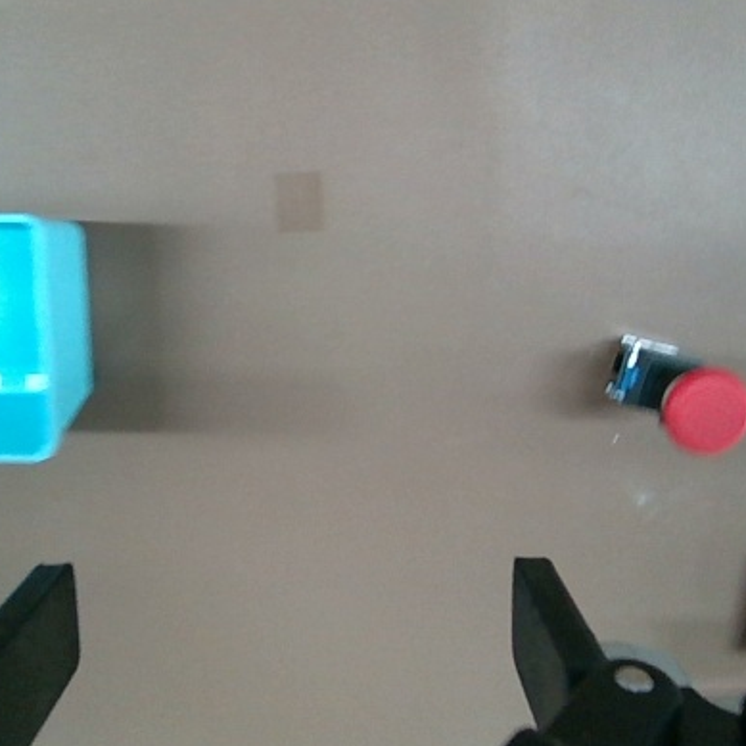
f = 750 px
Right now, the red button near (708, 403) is 24 centimetres from the gripper tips.
